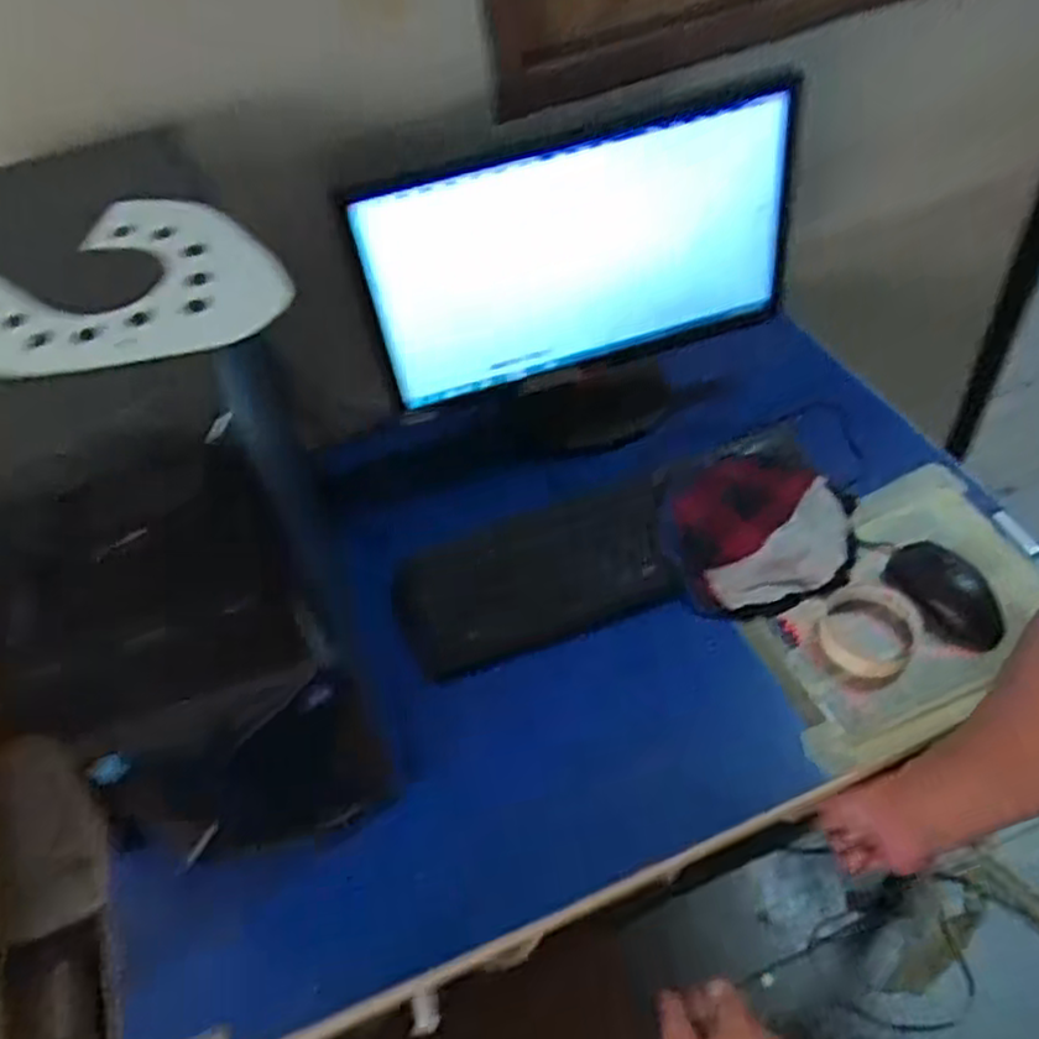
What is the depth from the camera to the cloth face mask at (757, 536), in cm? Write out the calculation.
Edges: (659, 533), (855, 534)
Physical size across the view ≈ 19.2 cm
Size in the image = √((855 − 659)² + (534 − 533)²) = 196 px
Focal length ≈ 860 px
Distance = focal length × physical size / size in the image = 860 × 19.2 / 196 = 84.2 cm
